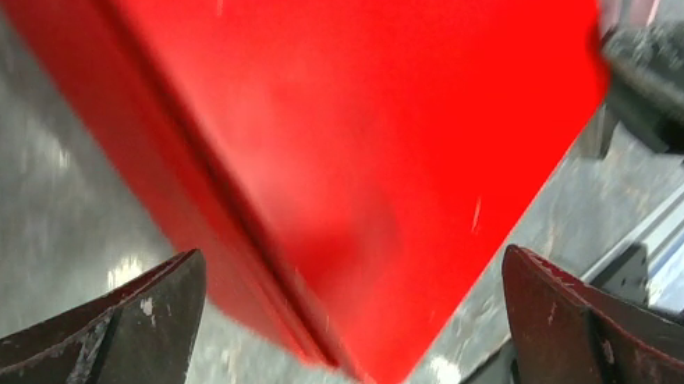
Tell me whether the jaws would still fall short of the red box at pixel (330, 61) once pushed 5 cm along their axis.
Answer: No.
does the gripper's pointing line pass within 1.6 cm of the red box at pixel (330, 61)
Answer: No.
